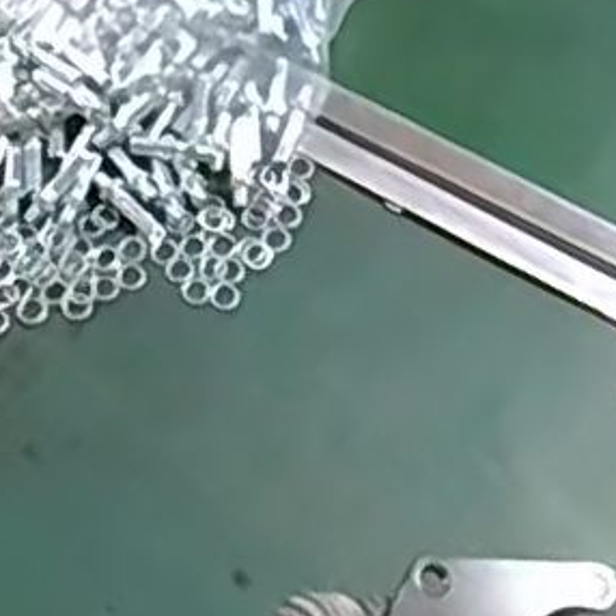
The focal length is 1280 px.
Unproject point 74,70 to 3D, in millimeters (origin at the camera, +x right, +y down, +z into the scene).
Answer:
(-104, -106, 559)

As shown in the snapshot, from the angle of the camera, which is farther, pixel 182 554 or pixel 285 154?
pixel 285 154

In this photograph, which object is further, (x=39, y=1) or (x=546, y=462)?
(x=39, y=1)

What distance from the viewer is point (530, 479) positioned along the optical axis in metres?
0.51

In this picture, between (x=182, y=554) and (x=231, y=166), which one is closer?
(x=182, y=554)

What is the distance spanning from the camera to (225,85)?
1.829ft

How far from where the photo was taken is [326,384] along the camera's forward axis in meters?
0.52

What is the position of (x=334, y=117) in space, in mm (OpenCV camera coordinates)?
(12, -84, 561)

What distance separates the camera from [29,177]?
544mm

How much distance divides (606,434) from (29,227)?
0.817 feet

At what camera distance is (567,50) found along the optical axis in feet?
1.96

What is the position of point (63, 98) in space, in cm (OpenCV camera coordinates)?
(-10.8, -9.2, 55.4)

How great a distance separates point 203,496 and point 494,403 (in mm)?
121

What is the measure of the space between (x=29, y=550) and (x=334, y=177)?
0.653ft

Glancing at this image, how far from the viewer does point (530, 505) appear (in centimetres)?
50.5

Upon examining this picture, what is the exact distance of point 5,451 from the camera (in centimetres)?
50.7

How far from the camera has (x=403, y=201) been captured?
554mm

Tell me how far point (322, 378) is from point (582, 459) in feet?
0.34

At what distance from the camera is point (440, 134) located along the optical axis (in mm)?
568

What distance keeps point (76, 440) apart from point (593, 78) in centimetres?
28.6

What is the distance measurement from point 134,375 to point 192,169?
0.310ft
